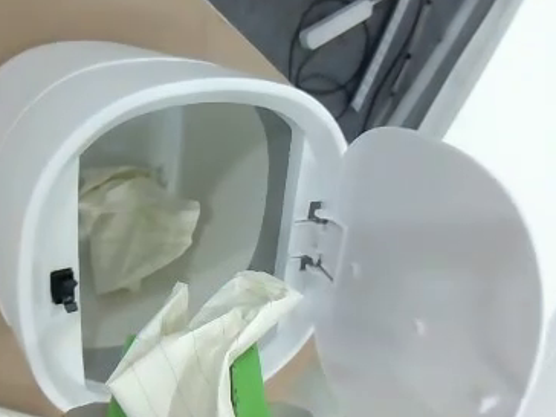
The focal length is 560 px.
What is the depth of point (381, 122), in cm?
169.9
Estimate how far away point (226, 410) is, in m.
0.122
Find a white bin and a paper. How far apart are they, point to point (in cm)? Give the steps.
White bin: at (402, 242), depth ≈ 17.2 cm
Paper: at (136, 226), depth ≈ 29.5 cm
Offset in the image plane ≈ 10.0 cm
Depth offset = 29.5 - 17.2 = 12.3 cm
Straight-line distance = √(offset in the image plane² + depth offset²) = √(10.0² + 12.3²) = 15.9 cm
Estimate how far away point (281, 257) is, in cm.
22.7
